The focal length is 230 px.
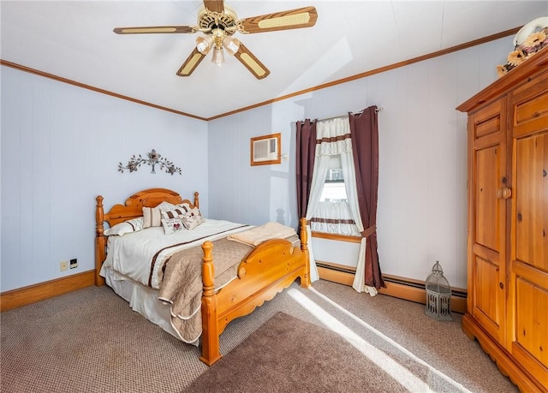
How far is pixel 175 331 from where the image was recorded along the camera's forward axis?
188cm

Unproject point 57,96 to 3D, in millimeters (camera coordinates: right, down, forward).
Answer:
(-2570, -1191, 2752)

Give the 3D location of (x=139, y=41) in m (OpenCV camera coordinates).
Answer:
(-1.20, -1.39, 2.07)

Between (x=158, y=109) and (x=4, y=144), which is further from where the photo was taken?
(x=158, y=109)

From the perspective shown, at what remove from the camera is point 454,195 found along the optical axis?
2.31 metres

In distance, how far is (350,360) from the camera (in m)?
1.70

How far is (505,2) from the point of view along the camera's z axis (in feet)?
5.60

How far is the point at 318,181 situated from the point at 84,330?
2853 mm

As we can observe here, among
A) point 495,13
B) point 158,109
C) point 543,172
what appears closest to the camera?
point 543,172

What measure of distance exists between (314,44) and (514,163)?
181cm

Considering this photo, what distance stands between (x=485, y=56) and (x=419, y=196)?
1396mm

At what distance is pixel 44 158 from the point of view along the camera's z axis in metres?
2.66

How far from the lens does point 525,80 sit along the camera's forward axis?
1379 millimetres

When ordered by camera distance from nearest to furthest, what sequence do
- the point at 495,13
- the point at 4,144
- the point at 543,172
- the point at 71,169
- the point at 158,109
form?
the point at 543,172 < the point at 495,13 < the point at 4,144 < the point at 71,169 < the point at 158,109

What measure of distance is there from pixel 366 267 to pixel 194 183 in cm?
319

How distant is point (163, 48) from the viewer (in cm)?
217

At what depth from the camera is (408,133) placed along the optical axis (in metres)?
2.54

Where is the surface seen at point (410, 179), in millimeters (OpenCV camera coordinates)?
(1496, -188, 2535)

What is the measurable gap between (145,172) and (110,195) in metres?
0.59

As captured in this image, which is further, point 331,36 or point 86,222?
point 86,222

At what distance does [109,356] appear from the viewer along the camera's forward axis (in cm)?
175

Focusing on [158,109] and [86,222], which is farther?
[158,109]

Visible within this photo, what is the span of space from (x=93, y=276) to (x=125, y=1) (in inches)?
122
